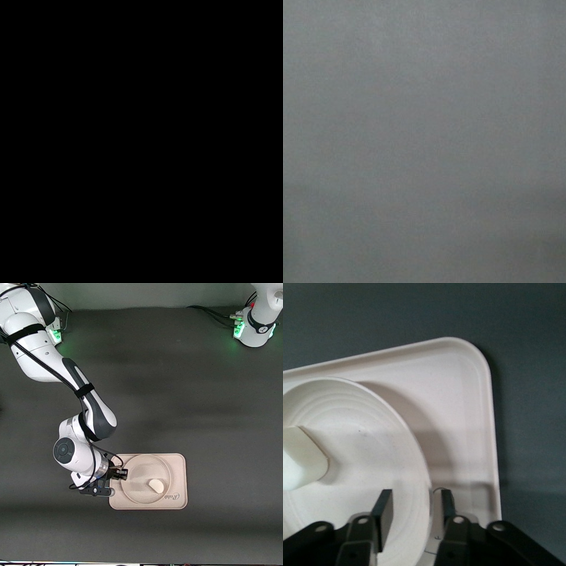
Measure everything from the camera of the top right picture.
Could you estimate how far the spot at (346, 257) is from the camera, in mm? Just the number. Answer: 622
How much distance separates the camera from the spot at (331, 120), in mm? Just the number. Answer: 599
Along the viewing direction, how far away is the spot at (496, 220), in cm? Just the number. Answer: 57.7
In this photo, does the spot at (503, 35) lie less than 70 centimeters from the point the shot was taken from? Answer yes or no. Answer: Yes
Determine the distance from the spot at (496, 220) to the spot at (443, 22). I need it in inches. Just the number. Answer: 10.8
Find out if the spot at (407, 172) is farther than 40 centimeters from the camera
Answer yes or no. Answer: Yes
